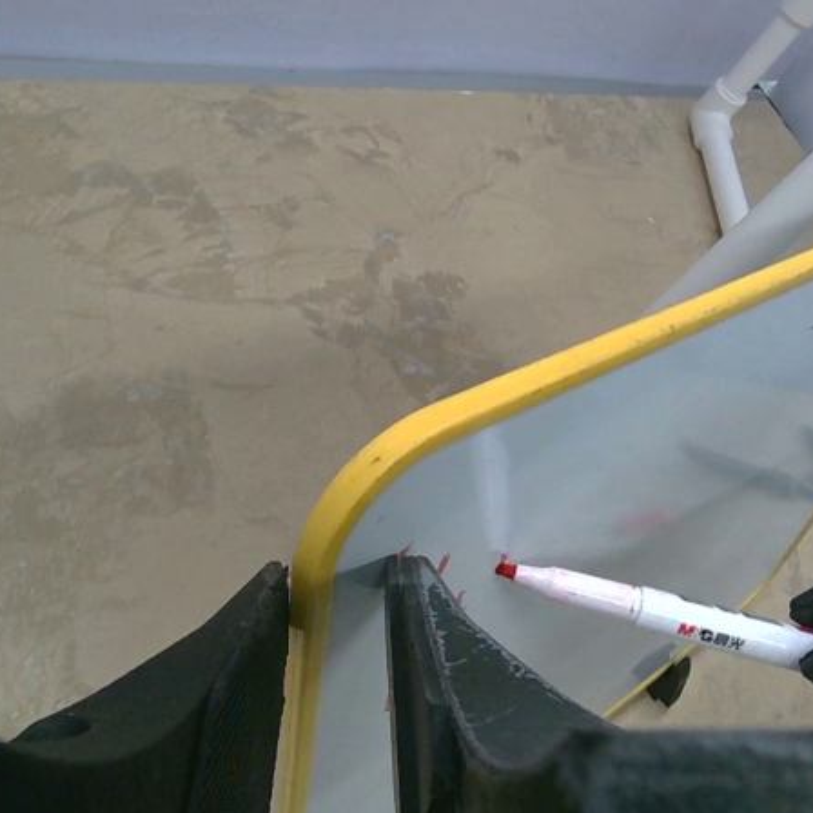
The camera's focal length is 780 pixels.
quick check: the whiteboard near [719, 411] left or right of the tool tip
The whiteboard near [719, 411] is positioned to the gripper's right.
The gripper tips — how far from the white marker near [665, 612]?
The Euclidean distance from the gripper fingertips to the white marker near [665, 612] is 8.0 centimeters.
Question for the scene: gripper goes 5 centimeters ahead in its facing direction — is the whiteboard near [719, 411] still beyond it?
Yes
